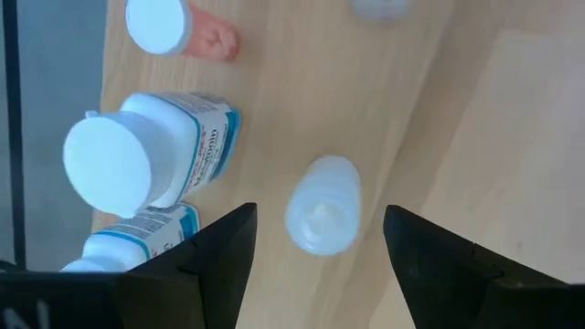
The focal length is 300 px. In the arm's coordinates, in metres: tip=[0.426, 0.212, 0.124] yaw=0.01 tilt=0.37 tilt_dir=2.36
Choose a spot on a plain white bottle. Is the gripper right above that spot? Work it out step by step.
Plain white bottle: pixel (322, 206)
Spot straight below the gripper: (332, 204)
Offset right in the picture ≈ -0.005 m
Offset up in the picture ≈ -0.001 m
Picture right, in the arm's axes = (cos(yaw), sin(yaw)) = (cos(0.01), sin(0.01)) = (1.000, 0.010)
Picture up, in the arm's axes = (-sin(yaw), cos(yaw)) = (-0.010, 1.000)
Move = offset right × picture right + offset up × picture up = -0.005 × (1.000, 0.010) + (-0.001) × (-0.010, 1.000) = (-0.005, -0.001) m
New position = tip + move = (0.426, 0.212) + (-0.005, -0.001) = (0.421, 0.211) m
Length of the move = √((-0.005)² + (-0.001)²) = 0.005 m
Lined up (within 0.02 m)? 0.005 < 0.02, so yes
